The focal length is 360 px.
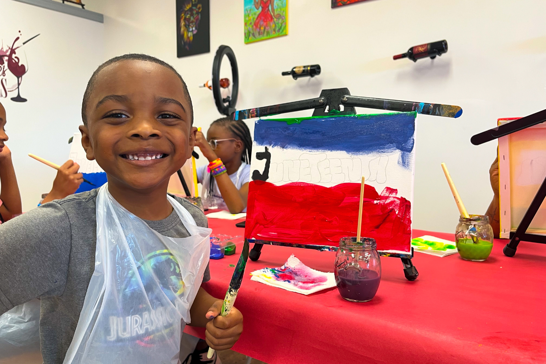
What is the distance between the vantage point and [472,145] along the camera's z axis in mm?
1993

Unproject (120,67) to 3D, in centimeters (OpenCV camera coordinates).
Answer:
(-28, -21, 68)

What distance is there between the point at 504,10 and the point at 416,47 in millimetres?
432

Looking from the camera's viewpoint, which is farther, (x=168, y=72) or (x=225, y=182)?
(x=225, y=182)

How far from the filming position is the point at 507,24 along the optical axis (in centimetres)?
183

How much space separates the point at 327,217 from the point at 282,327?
29 centimetres

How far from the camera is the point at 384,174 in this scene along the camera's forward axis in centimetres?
88

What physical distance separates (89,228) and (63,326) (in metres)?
0.18

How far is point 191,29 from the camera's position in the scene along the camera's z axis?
3.10 meters

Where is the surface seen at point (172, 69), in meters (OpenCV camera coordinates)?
(-0.21, -0.23, 0.75)

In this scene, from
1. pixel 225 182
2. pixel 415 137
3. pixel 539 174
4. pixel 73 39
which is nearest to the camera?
pixel 415 137

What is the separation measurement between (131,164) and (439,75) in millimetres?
1896

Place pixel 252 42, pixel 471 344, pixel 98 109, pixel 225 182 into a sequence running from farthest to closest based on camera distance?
pixel 252 42
pixel 225 182
pixel 98 109
pixel 471 344

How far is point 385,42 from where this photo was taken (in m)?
2.18

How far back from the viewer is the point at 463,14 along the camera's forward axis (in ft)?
6.32

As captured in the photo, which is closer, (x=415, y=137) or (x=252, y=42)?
(x=415, y=137)

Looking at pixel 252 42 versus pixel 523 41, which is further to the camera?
pixel 252 42

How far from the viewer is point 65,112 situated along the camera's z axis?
344cm

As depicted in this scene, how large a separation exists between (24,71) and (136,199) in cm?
321

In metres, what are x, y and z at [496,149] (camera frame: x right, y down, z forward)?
(1.17, -0.17, 1.91)

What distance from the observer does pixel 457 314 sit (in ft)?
2.13

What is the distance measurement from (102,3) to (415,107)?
13.0 ft

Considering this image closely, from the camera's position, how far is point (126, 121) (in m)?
0.68
